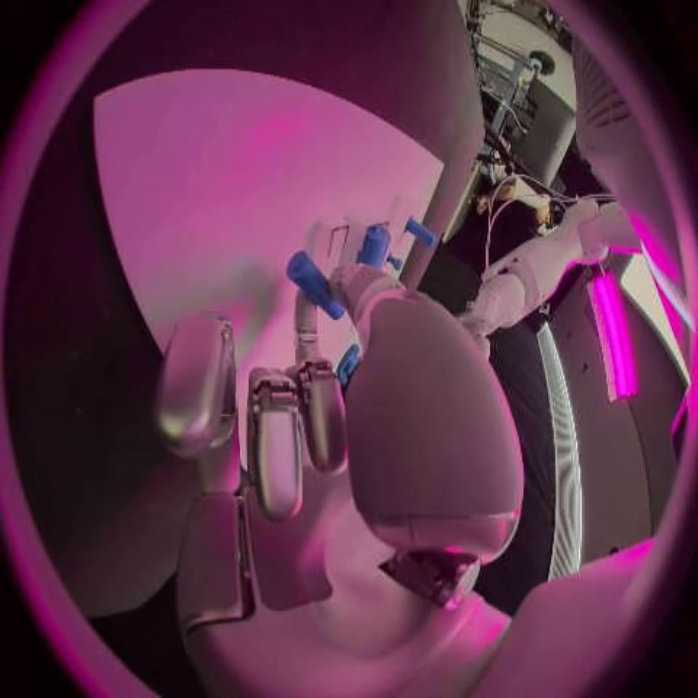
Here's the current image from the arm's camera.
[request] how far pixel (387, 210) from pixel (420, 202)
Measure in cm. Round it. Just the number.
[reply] 12
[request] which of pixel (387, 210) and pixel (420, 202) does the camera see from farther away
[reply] pixel (420, 202)
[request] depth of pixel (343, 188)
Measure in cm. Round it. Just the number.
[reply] 12
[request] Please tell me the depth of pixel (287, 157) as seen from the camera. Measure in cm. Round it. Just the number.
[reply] 8
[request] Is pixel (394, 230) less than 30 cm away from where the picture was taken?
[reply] yes
